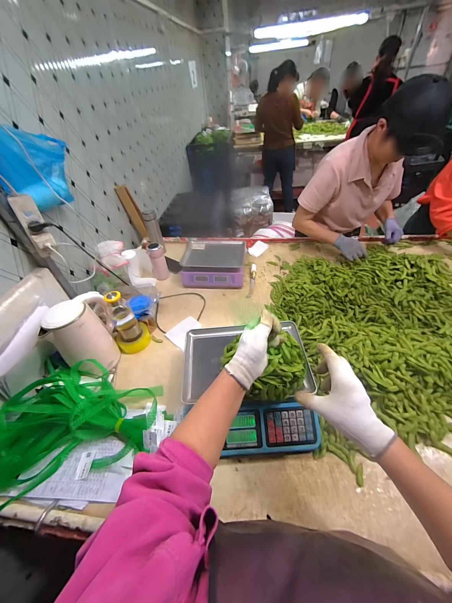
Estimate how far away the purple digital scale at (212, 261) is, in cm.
110.0
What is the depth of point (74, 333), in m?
0.676
